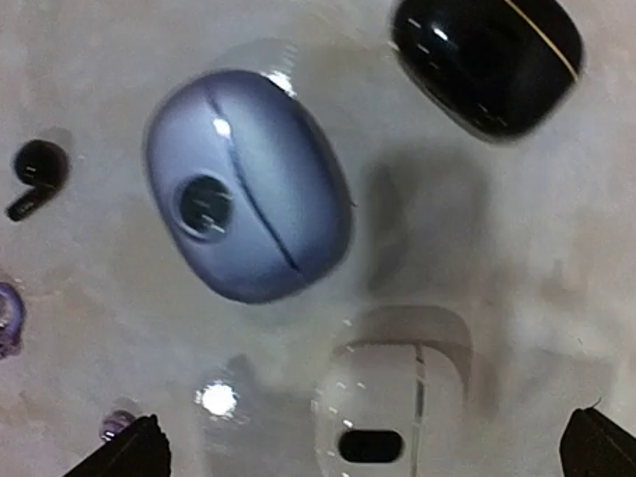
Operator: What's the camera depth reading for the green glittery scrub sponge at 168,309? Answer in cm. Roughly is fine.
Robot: Not visible
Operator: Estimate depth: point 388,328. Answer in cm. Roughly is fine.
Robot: Roughly 15cm
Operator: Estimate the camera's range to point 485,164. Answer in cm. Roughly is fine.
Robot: Roughly 14cm
